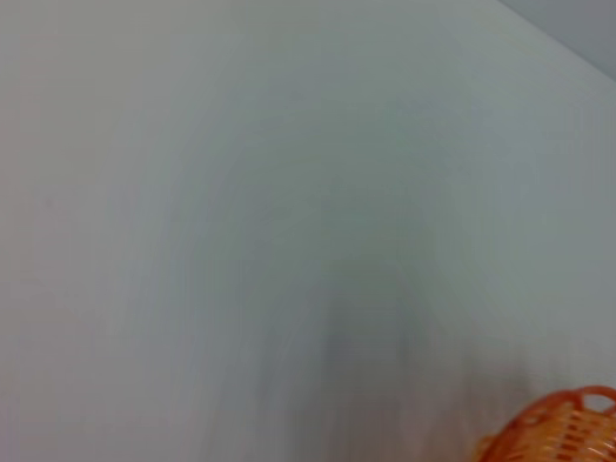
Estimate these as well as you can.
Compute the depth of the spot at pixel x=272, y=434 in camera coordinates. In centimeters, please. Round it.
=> Approximately 21 centimeters.
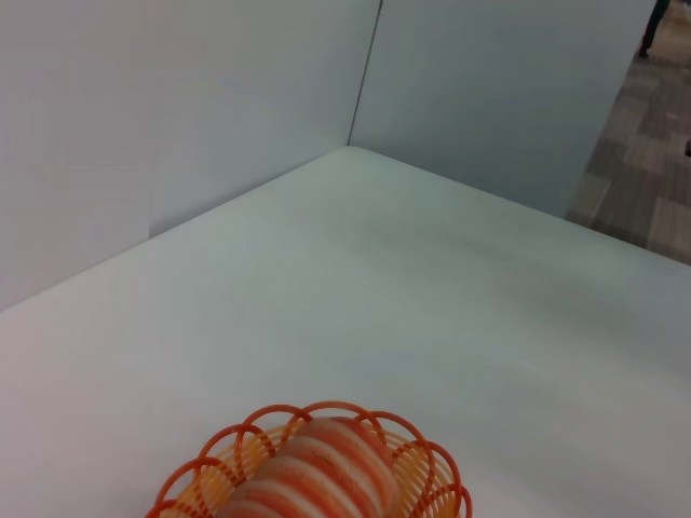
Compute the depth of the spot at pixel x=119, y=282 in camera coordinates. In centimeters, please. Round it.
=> Approximately 49 centimeters.
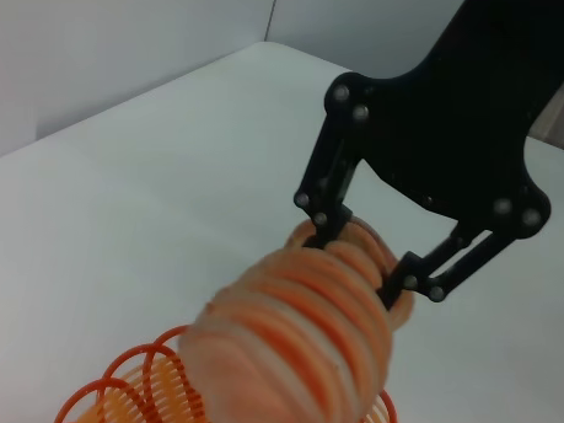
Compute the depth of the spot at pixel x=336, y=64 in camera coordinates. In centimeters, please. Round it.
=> Approximately 85 centimeters.
